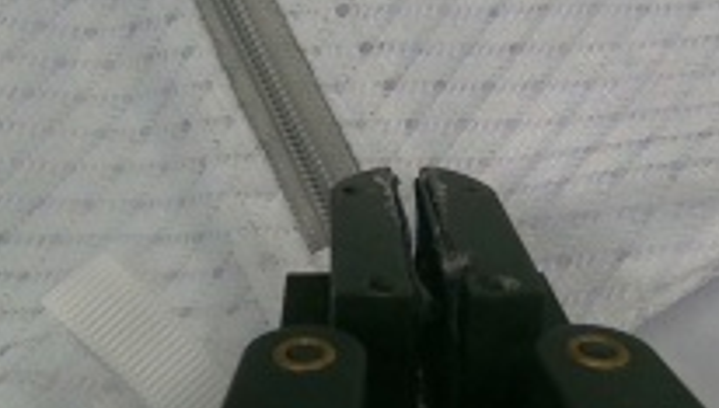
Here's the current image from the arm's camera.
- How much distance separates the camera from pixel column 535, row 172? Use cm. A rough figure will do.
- 10cm, roughly.
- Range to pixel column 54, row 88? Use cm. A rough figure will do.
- 13cm from the camera.
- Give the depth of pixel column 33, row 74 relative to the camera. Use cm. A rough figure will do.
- Somewhere near 13cm.
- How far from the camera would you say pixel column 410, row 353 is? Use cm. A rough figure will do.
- 7cm.
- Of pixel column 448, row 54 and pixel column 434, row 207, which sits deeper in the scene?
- Pixel column 448, row 54 is more distant.
